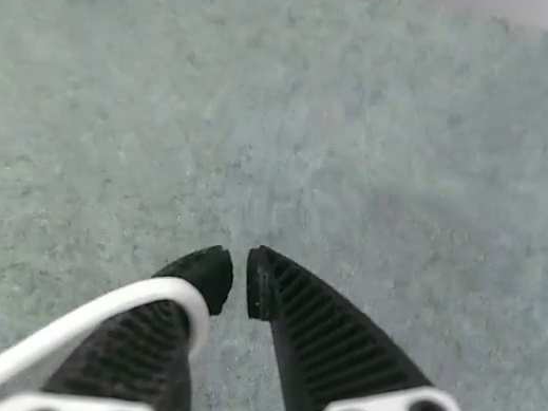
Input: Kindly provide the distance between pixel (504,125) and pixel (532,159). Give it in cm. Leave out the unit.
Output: 3.0
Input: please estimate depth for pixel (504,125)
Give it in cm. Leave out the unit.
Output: 33.0
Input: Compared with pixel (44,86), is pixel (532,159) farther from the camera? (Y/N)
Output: Y
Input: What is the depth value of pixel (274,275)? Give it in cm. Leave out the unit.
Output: 12.6
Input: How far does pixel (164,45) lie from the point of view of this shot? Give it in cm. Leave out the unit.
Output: 29.2
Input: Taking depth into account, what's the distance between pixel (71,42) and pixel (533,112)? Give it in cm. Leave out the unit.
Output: 30.9
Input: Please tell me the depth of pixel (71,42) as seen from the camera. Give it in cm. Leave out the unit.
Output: 28.2
